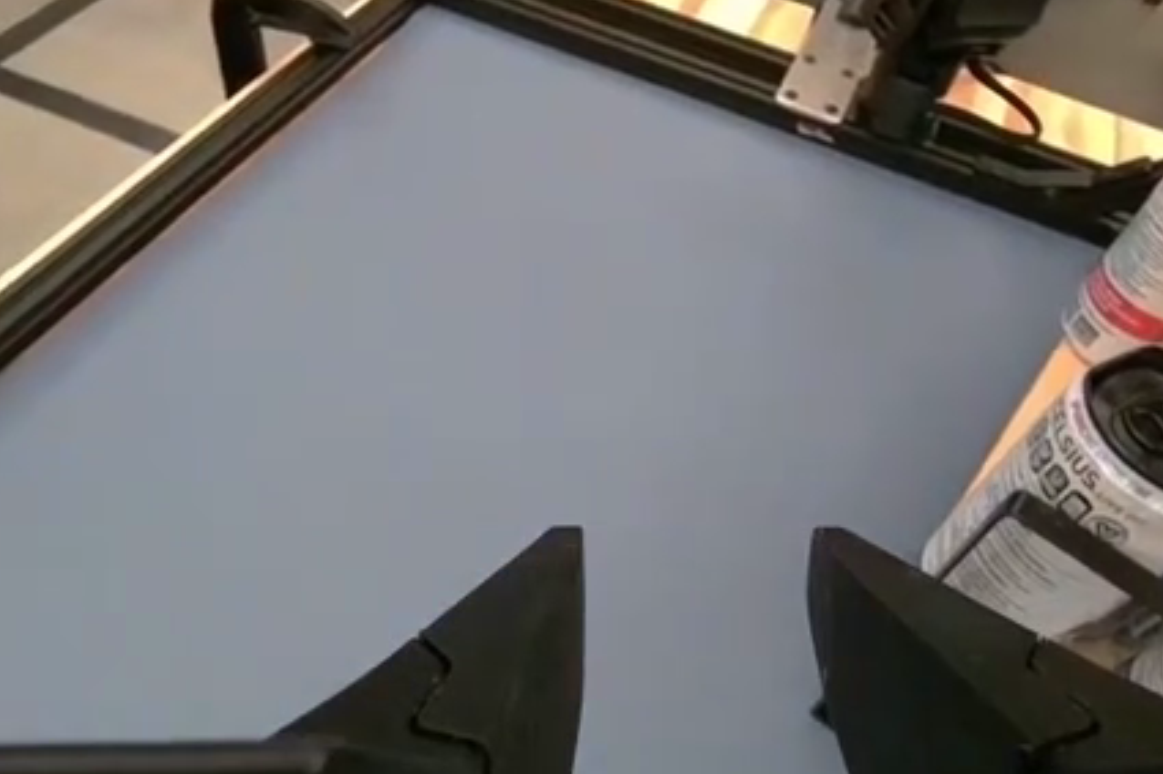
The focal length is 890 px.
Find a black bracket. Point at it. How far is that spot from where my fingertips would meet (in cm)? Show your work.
Where the fingertips would meet: at (698, 566), depth ≈ 11.0 cm
Black bracket: at (258, 4), depth ≈ 58.4 cm
Ahead = object depth - fingertip depth = 58.4 - 11.0 = 47.4 cm
Right of the fingertips ≈ -24.7 cm
Down from the fingertips ≈ -29.0 cm
Distance = √(ahead² + right² + down²) = √(47.4² + (-24.7)² + (-29.0)²) = 60.8 cm
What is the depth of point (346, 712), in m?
0.062
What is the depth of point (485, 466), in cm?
44.2
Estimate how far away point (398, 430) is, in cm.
44.6
